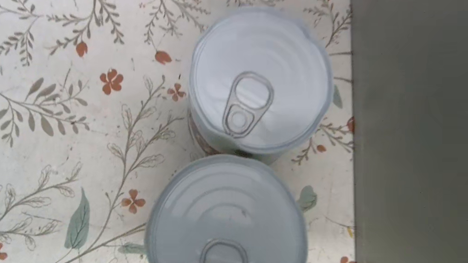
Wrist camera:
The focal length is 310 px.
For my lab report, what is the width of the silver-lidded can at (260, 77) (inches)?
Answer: ~2.9 in
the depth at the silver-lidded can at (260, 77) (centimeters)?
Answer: ~15.9 cm
